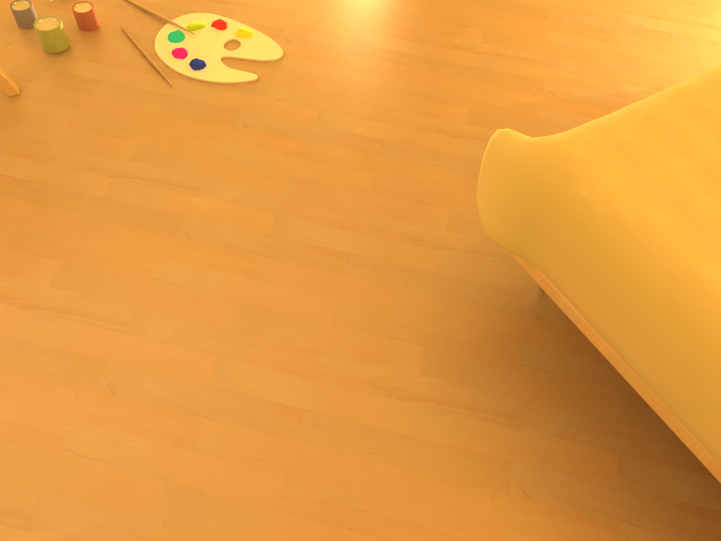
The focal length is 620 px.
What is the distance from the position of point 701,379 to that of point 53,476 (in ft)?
3.49

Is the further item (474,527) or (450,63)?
(450,63)

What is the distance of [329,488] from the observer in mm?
1118

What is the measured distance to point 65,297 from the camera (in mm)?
1306

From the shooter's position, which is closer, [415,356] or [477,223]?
[415,356]

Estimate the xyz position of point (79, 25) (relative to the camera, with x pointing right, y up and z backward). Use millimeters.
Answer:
(-819, 714, -1817)

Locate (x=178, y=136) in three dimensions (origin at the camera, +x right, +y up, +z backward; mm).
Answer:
(-468, 345, -1607)

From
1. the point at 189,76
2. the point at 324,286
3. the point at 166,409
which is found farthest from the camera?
the point at 189,76

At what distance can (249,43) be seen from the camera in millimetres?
1845

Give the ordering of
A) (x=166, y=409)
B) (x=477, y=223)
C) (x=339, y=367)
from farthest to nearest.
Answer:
(x=477, y=223), (x=339, y=367), (x=166, y=409)

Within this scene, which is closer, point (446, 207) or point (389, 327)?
point (389, 327)

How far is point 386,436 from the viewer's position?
1.18 meters

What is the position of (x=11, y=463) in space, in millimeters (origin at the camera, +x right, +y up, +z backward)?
(-617, -342, -1104)

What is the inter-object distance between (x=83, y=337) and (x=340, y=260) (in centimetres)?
56

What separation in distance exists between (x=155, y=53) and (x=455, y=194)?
3.16 feet

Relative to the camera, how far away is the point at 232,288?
135 centimetres

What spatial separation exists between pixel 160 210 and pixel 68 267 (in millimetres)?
239

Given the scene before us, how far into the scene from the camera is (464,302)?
137 cm

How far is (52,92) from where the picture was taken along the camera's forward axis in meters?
1.67

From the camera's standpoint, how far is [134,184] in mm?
1501

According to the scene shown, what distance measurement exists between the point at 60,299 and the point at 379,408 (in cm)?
70

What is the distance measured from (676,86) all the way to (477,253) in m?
0.52

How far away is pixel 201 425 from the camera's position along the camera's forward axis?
1167mm
